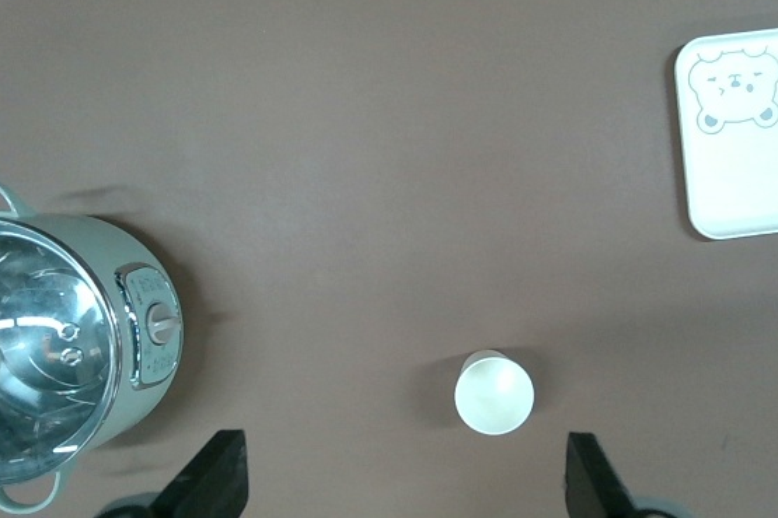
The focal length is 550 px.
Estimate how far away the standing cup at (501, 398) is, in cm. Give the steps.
Actual size ≈ 7.7 cm
Endpoints: (458, 377), (530, 412)
Size in pixels = √((530 - 458)² + (412 - 377)²) = 80 px
Distance from the camera = focal length · actual size / size in pixels = 550 · 7.7 / 80 = 52.9 cm
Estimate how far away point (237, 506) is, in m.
0.147
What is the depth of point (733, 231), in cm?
59.8
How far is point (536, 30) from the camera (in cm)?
59.7
